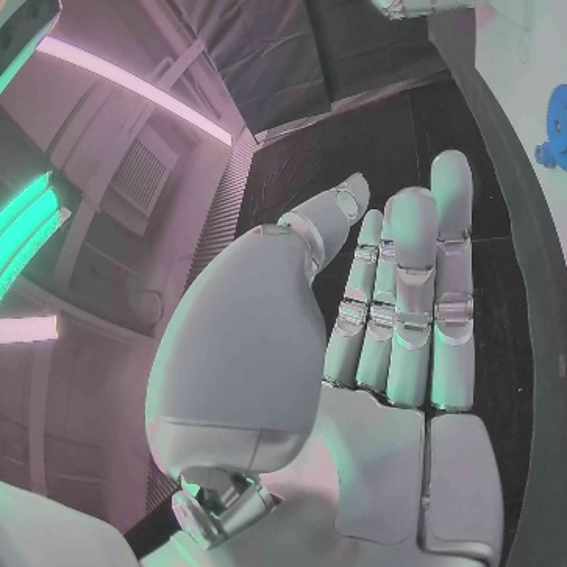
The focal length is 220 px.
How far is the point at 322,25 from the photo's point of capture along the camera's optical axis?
0.723 m

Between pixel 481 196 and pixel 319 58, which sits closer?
pixel 481 196

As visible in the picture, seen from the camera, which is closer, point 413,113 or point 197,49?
point 413,113

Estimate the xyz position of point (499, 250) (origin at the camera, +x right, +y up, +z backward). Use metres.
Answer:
(0.717, 0.076, -0.470)

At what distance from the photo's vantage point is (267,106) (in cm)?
113.9

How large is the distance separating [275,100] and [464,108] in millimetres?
1051

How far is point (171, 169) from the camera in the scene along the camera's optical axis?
1734 millimetres

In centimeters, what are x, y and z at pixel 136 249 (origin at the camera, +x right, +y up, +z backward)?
(-121.5, 20.3, -153.0)

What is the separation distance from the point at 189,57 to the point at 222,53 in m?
0.869

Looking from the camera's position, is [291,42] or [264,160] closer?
[291,42]

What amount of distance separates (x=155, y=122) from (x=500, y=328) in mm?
2597

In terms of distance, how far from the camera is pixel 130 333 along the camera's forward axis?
1.336 metres

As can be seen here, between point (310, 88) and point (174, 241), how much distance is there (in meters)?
1.311

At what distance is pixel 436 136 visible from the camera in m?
0.680

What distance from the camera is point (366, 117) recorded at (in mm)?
934

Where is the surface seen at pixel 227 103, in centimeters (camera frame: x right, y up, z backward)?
(-74.4, 173.3, -220.1)

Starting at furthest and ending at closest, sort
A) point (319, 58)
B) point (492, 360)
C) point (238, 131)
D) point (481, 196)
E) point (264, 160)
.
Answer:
1. point (238, 131)
2. point (264, 160)
3. point (319, 58)
4. point (481, 196)
5. point (492, 360)

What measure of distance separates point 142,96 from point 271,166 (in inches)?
39.13

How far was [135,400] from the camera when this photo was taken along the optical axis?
1237 millimetres

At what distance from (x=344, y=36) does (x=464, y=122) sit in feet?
2.254

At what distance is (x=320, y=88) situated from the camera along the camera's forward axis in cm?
98.3

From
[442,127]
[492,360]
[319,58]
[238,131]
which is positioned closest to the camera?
[492,360]

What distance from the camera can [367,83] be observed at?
927mm
